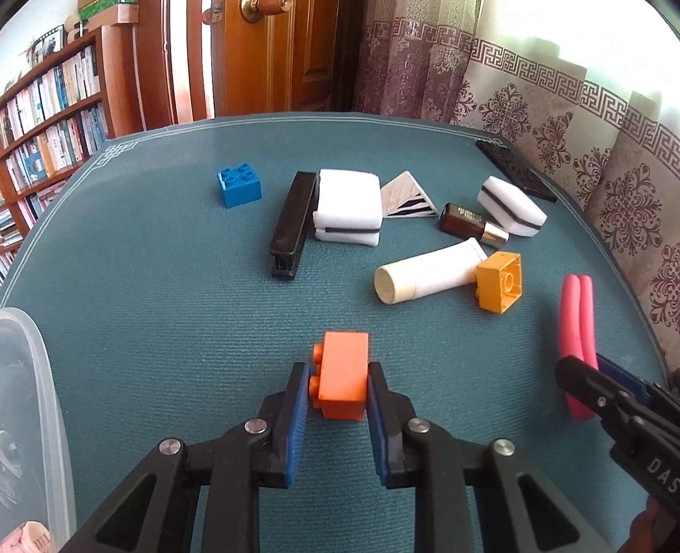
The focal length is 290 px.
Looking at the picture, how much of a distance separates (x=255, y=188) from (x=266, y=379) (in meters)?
0.15

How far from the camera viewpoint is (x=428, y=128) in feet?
1.42

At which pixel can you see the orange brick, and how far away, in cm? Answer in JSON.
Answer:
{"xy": [342, 374], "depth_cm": 10.7}

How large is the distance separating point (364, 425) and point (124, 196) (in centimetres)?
31.0

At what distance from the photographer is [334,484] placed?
0.10 meters

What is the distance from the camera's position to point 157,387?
0.12m

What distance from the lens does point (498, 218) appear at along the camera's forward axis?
21.5 centimetres

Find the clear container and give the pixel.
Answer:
(38, 399)

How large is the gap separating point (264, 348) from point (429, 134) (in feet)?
1.36

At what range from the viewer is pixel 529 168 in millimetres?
393

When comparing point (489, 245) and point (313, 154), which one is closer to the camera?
point (489, 245)

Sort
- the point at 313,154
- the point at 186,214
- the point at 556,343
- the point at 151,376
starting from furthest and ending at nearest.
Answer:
1. the point at 313,154
2. the point at 186,214
3. the point at 556,343
4. the point at 151,376

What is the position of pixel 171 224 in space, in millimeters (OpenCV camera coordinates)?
(-139, -46, 205)

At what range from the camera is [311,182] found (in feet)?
0.67

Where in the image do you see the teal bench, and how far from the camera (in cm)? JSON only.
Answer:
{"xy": [155, 306], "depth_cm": 15.2}

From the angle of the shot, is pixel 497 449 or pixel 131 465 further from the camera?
pixel 131 465

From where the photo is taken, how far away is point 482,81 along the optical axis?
0.39 metres

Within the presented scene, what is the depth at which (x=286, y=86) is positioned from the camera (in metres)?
0.55

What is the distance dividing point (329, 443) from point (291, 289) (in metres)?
0.09

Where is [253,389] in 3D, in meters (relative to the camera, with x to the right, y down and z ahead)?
(-0.042, 0.055, 0.128)
